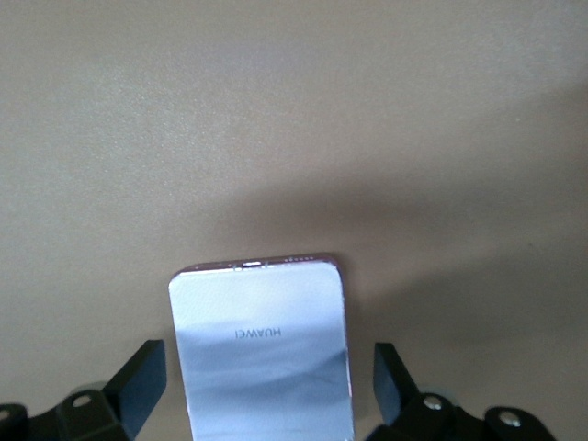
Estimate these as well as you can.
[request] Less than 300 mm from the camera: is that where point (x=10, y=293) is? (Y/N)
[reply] Y
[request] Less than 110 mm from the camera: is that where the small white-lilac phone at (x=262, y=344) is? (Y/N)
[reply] N
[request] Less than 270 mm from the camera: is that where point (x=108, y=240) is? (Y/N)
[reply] Y
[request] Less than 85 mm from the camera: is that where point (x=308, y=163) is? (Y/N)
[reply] N
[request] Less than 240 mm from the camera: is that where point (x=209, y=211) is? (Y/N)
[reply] Y
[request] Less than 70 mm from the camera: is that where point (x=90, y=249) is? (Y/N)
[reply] N
